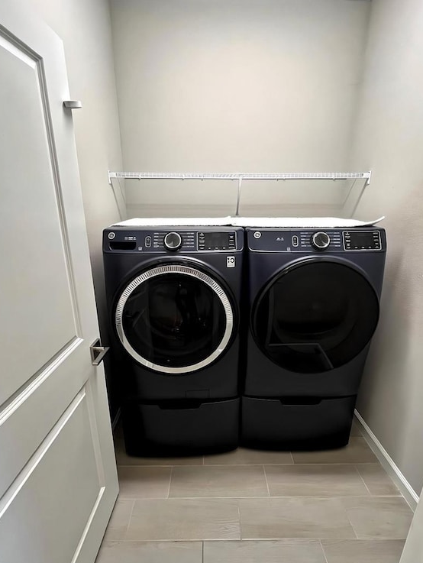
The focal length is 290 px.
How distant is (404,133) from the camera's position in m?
1.36

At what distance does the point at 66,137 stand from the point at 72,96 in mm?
500

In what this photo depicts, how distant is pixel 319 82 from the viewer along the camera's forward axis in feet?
5.75

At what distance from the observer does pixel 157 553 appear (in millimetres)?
1166

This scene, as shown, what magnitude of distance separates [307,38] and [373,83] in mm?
468

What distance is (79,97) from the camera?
1285 mm

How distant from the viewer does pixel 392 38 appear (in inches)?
57.1

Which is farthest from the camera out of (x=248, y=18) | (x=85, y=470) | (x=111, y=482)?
(x=248, y=18)

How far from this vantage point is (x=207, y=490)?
1.41 metres

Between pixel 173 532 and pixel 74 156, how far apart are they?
1501mm

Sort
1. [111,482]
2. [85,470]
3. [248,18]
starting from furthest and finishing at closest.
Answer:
[248,18] → [111,482] → [85,470]

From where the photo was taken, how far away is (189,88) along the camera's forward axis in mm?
1749

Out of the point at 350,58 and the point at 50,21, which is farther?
the point at 350,58

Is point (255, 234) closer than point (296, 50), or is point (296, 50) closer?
point (255, 234)

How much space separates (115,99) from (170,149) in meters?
0.41

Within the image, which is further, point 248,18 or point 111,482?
point 248,18

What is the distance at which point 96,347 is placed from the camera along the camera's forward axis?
1.12 m

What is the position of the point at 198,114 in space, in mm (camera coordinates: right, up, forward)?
(-82, 1026, 1796)

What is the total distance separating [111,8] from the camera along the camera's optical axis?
5.35ft

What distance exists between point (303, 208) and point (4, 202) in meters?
1.74

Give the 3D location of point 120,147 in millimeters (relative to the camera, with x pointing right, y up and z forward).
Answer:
(-569, 841, 1826)

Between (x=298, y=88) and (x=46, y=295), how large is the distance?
182cm

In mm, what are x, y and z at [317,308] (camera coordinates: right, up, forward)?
(479, -119, 1338)
